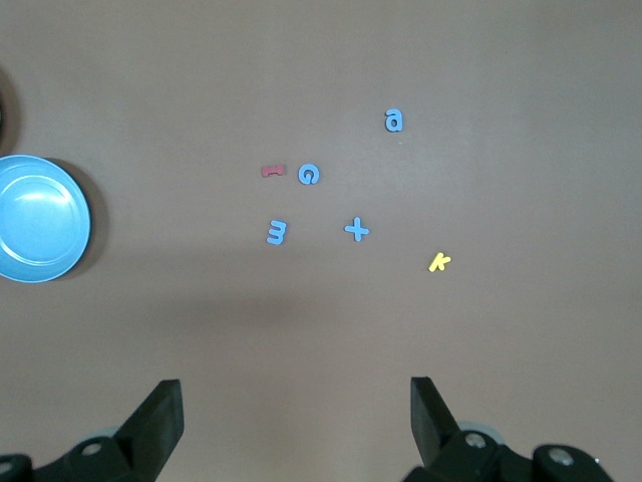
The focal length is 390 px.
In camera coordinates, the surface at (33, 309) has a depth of 0.643 meters.
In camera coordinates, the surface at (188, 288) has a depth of 0.633 meters.
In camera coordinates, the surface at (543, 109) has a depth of 0.589 meters.
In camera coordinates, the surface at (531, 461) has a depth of 0.101 meters.
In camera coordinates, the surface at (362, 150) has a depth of 0.602 meters.
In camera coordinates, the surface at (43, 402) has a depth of 0.661 meters.
